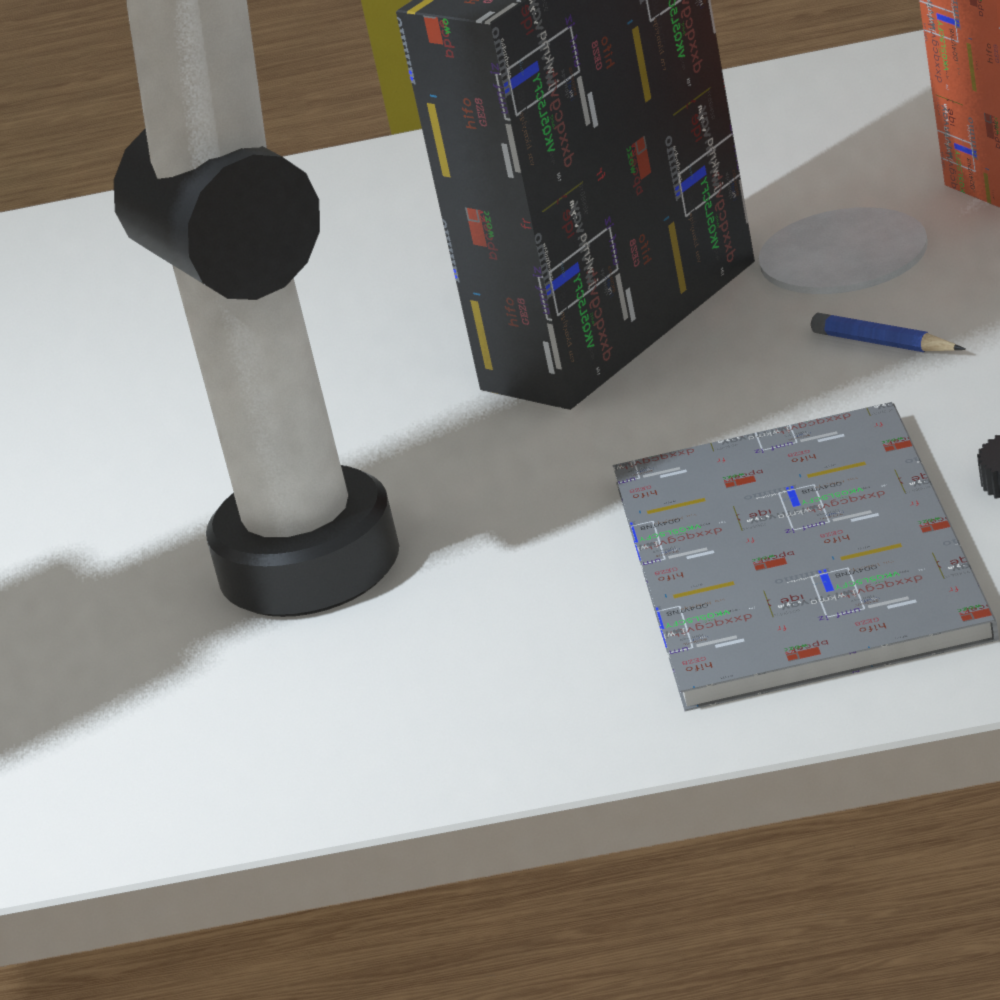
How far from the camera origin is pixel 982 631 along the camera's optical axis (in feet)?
4.695

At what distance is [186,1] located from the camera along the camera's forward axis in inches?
56.12

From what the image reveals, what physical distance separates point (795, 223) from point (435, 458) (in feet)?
0.881

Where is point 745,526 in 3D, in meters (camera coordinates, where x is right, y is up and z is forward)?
(0.113, -0.012, 1.530)

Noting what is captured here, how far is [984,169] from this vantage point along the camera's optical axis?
5.819 ft

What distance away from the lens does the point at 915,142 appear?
1866 mm

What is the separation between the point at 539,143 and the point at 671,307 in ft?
0.491

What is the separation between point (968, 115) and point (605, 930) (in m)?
0.886

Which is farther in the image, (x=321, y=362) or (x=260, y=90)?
(x=260, y=90)

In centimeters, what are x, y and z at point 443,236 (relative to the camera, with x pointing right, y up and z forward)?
(-3.2, 14.9, 187.9)

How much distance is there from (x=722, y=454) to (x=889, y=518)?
109 mm

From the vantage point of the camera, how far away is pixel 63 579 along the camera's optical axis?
1.630 metres

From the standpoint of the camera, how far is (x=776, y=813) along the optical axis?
1.396 m

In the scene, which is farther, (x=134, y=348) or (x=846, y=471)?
(x=134, y=348)

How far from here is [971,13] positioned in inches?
67.83

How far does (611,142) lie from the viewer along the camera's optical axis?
65.38 inches
